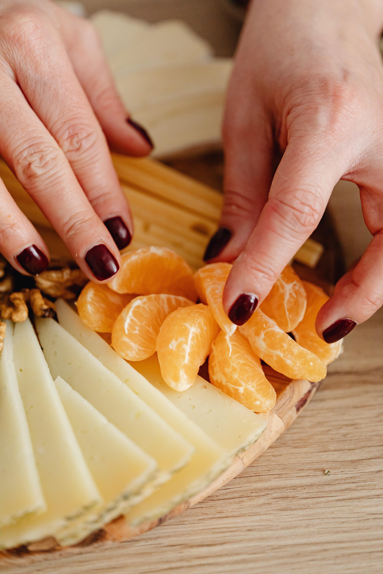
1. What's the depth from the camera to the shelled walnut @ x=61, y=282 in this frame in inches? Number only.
12.1
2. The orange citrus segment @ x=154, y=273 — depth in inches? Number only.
11.8
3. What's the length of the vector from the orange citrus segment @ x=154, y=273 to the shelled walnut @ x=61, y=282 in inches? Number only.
2.0
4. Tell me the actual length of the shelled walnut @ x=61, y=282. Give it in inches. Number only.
1.1
